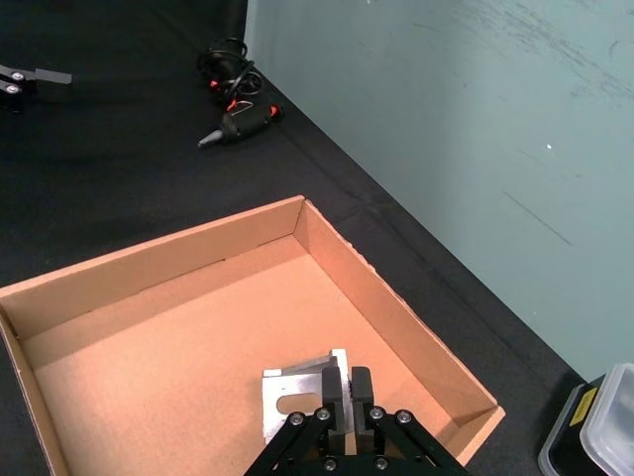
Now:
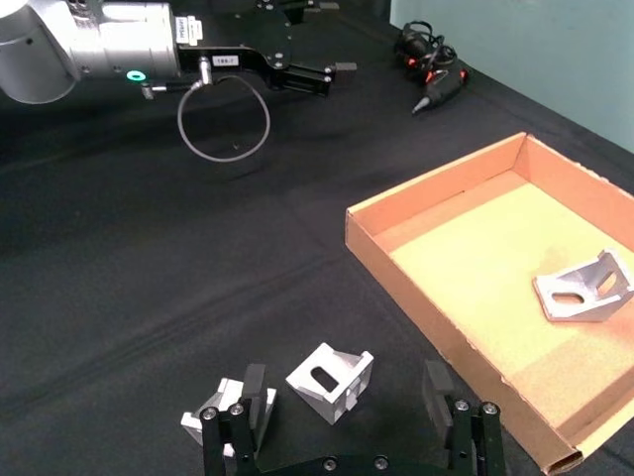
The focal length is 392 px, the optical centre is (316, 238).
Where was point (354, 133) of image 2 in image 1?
[110, 160]
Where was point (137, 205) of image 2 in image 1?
out of view
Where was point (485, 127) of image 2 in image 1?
[282, 176]
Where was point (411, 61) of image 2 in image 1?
[213, 83]
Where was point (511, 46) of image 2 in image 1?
[355, 88]
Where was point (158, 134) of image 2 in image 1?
out of view
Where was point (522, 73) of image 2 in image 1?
[362, 118]
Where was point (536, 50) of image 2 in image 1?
[375, 98]
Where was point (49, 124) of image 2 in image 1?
out of view
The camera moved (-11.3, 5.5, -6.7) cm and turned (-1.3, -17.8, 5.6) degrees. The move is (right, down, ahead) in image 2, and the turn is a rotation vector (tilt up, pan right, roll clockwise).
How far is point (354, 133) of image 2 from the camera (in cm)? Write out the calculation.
In image 1: (110, 160)
Lens distortion: small
Without the rotation = (110, 160) rotated by (1.3, 17.8, -5.6) degrees = (241, 172)
Shift in x = 241 - 354 = -113 px
Pixels from centre = 241 - 316 = -75 px
Depth = (focal length * move right - pixels from centre * move ahead) / shift = (392 * (-11.3) - (-75) * (-6.7)) / (-113) = (-4429.6 - 502.5) / (-113) = -4932.1 / (-113) = 43.6 cm
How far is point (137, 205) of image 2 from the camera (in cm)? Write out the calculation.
In image 1: out of view, so can't triangulate
Depth by eye ≈ 35.3 cm
